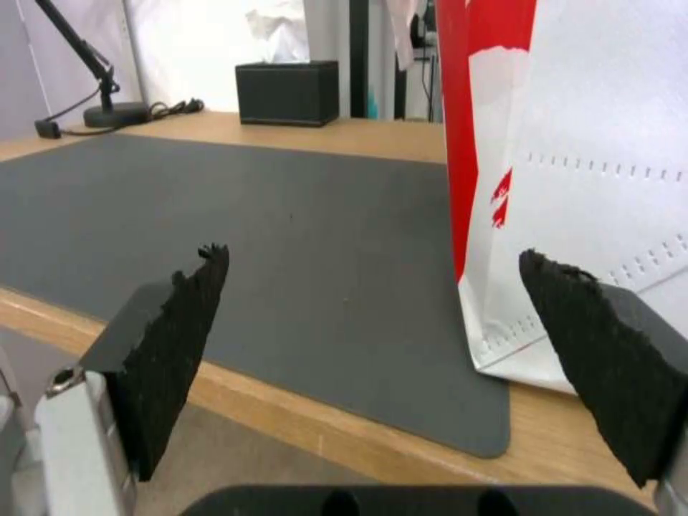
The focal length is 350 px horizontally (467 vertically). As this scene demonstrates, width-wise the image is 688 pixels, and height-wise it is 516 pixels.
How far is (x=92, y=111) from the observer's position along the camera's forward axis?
84.5 centimetres

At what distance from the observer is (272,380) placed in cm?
22.8

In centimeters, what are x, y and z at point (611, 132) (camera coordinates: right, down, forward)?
(12.5, -4.5, 16.3)

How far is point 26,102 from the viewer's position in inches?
42.45

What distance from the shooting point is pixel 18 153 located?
673 mm

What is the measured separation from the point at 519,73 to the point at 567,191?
51 millimetres

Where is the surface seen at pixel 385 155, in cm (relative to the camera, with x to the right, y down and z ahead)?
(6.8, -13.1, 58.7)

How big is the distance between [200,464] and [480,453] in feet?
3.95

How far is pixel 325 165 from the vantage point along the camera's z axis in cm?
55.6

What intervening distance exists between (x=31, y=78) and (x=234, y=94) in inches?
28.20

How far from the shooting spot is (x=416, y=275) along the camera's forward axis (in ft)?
1.02

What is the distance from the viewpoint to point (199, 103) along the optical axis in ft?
3.15

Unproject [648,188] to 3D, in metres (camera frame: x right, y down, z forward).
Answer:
(0.143, -0.025, 0.163)

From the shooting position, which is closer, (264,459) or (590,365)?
(590,365)

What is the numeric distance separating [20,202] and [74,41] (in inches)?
20.03

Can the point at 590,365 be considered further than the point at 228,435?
No

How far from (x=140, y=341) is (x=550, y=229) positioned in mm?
190

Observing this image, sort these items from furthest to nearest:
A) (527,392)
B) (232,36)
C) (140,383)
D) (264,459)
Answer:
1. (264,459)
2. (232,36)
3. (527,392)
4. (140,383)

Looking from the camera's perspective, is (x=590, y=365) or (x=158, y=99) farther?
(x=158, y=99)

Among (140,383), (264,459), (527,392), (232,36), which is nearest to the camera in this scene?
(140,383)

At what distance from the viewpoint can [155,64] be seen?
3.303 feet

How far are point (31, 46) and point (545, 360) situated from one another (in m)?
1.52

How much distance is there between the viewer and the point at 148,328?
82 millimetres
